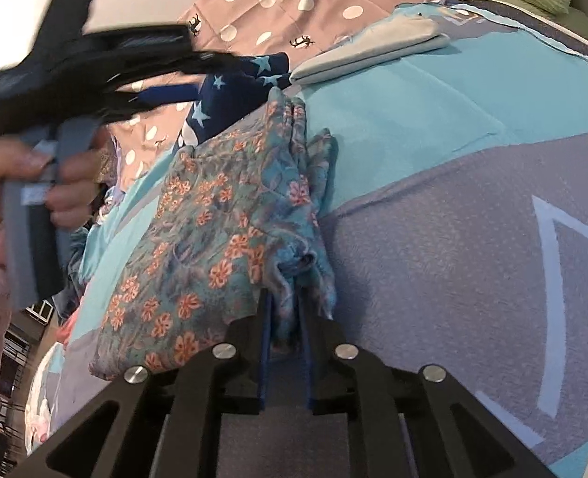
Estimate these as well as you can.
Distance of the point at (66, 372) from the lens?
(a) 46.8 inches
(b) 5.3 inches
(c) 11.0 inches
(d) 22.7 inches
(c) 11.0 inches
What's the as-the-crow-flies distance from the point at (59, 89) to the point at (451, 88)?
(a) 6.6 inches
(b) 11.4 inches
(c) 19.7 inches
(d) 33.9 inches
(b) 11.4 inches
Which one is farther, camera-wise: the point at (490, 246) or the point at (451, 88)?
(a) the point at (490, 246)
(b) the point at (451, 88)
(b) the point at (451, 88)
Please report the distance between the lens and the point at (69, 65).
(a) 3.3 inches
(b) 29.7 inches
(c) 6.9 inches
(d) 14.3 inches
(a) 3.3 inches
